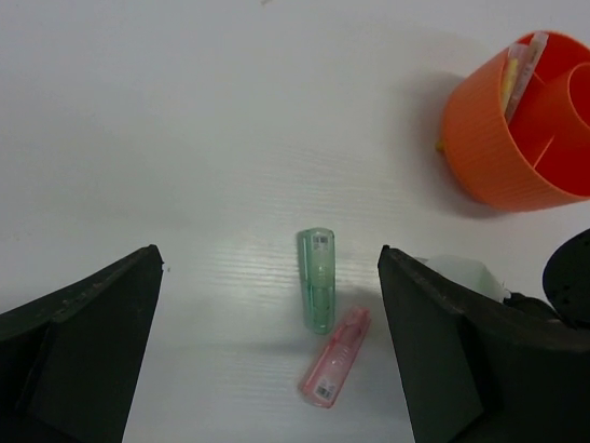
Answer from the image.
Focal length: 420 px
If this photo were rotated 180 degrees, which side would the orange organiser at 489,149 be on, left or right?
Left.
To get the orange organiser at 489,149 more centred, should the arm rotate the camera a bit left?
No.
